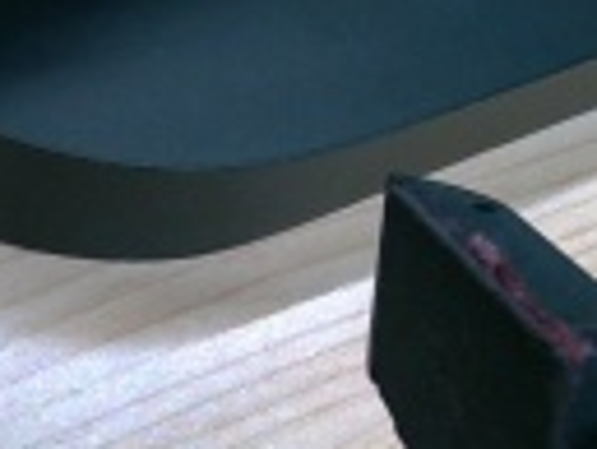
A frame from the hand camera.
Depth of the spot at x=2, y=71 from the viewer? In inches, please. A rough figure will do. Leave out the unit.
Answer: 7
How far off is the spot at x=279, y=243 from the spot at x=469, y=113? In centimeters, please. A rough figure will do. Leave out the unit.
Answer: 4
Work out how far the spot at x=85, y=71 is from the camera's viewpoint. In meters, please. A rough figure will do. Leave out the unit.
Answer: 0.20
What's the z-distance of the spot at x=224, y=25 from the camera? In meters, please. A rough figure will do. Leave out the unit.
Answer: 0.22
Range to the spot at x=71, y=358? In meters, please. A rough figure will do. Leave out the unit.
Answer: 0.17
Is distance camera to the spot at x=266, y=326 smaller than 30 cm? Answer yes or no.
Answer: yes
